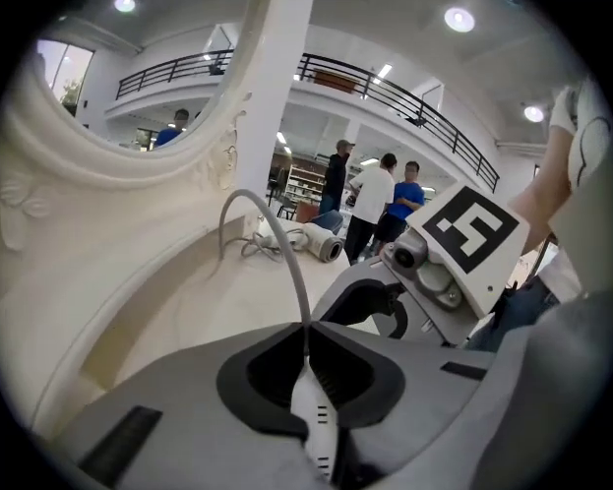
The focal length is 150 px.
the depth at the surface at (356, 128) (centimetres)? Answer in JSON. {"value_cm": 236.2}
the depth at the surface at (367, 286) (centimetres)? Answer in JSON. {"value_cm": 12.8}
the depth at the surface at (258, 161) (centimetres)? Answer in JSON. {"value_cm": 70.1}
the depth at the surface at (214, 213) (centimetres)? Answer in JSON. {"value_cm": 25.2}
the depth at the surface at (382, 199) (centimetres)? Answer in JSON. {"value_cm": 166.2}
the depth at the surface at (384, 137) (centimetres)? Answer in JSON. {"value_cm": 251.9}
